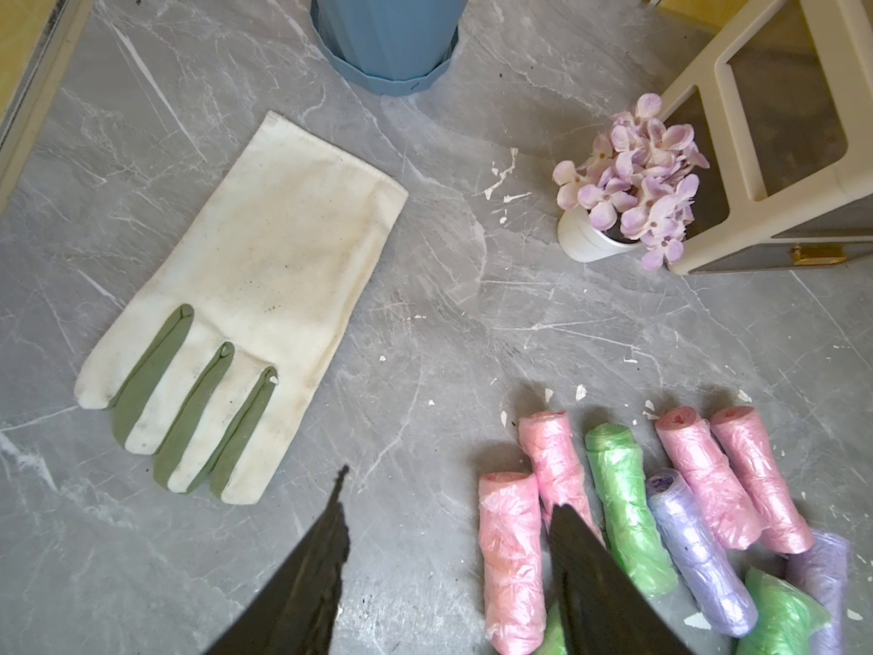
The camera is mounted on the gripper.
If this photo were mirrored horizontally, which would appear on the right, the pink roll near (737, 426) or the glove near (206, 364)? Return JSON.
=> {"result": "the glove"}
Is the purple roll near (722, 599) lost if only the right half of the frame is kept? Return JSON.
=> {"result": "no"}
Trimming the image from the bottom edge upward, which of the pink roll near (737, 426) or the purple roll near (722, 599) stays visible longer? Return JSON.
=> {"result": "the pink roll"}
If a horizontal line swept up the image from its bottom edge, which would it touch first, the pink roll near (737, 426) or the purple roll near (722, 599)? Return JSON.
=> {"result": "the purple roll"}
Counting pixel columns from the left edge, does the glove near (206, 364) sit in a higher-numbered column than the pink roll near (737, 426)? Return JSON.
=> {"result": "no"}
